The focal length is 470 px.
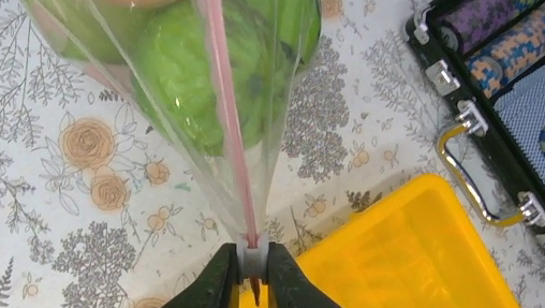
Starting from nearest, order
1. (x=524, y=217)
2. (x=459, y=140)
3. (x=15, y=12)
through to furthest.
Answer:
(x=15, y=12), (x=524, y=217), (x=459, y=140)

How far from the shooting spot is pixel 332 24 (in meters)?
0.426

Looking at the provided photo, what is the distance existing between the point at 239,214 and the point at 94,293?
0.813ft

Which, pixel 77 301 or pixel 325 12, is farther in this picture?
pixel 325 12

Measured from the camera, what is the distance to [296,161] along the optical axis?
1.292 feet

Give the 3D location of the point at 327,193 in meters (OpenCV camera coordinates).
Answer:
(0.046, 0.034, 0.396)

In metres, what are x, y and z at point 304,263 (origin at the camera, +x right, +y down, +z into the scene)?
(0.022, 0.076, 0.317)

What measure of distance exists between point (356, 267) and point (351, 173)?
3.18 inches

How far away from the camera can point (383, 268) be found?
0.394m

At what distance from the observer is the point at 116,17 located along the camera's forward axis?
17.1cm

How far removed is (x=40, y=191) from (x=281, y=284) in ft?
0.972

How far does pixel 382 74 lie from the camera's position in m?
0.429

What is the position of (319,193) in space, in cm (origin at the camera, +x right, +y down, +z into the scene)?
(3.9, 3.4, 39.4)

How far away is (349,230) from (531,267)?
0.222m

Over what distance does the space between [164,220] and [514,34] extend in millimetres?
339

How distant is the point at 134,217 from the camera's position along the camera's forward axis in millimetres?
353

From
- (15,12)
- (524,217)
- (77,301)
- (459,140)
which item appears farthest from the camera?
(459,140)

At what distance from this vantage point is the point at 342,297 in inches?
14.96

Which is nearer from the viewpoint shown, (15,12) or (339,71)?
(15,12)

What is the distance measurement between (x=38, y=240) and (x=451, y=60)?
0.364 metres

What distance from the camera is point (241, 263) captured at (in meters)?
0.132

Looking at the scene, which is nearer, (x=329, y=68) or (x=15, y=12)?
(x=15, y=12)

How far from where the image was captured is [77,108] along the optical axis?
358 mm
